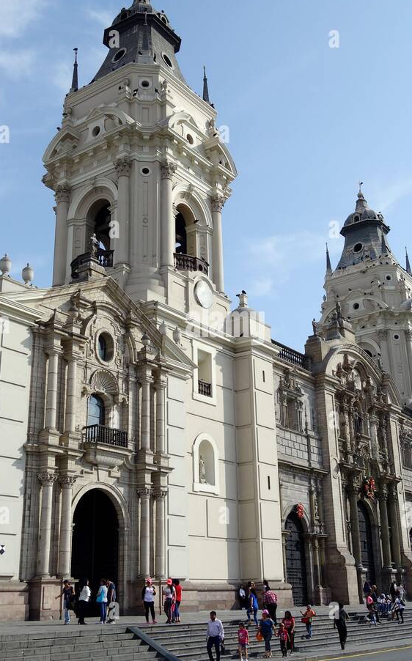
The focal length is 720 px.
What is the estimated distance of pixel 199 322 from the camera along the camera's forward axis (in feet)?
119

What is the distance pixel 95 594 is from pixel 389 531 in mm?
26481

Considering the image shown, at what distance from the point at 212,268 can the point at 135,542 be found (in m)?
17.2

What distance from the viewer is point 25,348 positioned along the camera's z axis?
26145mm

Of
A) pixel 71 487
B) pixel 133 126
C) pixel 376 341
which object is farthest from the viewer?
pixel 376 341

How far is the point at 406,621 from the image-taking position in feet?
107

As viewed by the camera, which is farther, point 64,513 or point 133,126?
point 133,126

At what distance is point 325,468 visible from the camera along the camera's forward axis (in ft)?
136

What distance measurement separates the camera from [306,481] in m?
39.8

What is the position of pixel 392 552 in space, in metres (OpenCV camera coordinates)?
(12.63, 15.02, 47.98)

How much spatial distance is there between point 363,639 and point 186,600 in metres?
7.18

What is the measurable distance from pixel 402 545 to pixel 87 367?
29.8 meters

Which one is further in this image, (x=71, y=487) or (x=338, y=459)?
(x=338, y=459)

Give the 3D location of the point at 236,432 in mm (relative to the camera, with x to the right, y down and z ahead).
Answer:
(1539, 5175, 36259)

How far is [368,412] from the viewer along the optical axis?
48598mm

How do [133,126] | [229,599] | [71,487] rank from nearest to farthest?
[71,487] < [229,599] < [133,126]

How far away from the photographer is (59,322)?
27.6m

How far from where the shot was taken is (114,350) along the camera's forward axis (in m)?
30.0

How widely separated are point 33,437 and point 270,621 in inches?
403

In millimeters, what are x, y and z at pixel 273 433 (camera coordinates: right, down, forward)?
(3499, 5318, 36952)

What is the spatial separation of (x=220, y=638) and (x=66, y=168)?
2941 centimetres

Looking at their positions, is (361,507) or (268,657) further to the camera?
(361,507)

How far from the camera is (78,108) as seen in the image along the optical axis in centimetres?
4347
